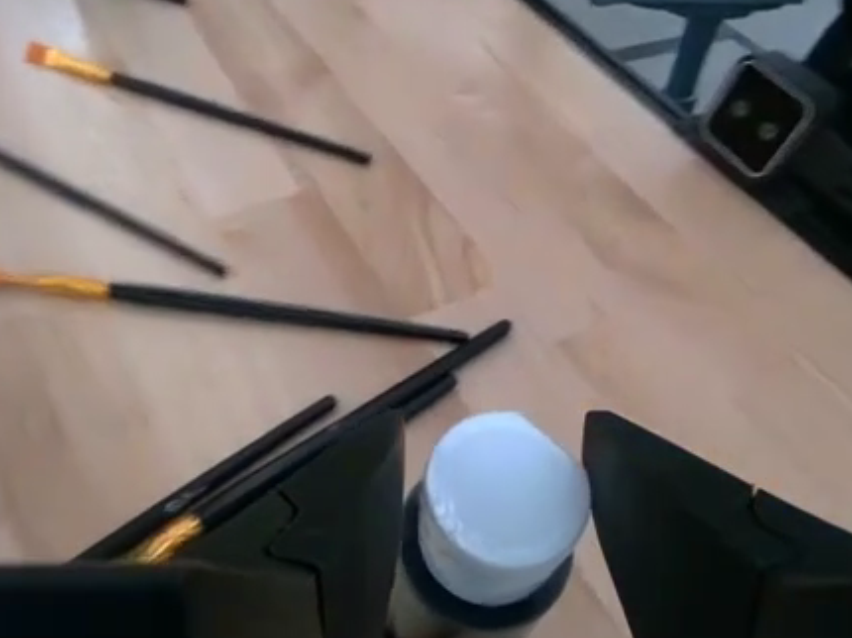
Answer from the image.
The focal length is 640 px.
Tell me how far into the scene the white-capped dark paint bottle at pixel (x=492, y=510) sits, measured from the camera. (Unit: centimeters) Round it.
Approximately 10 cm
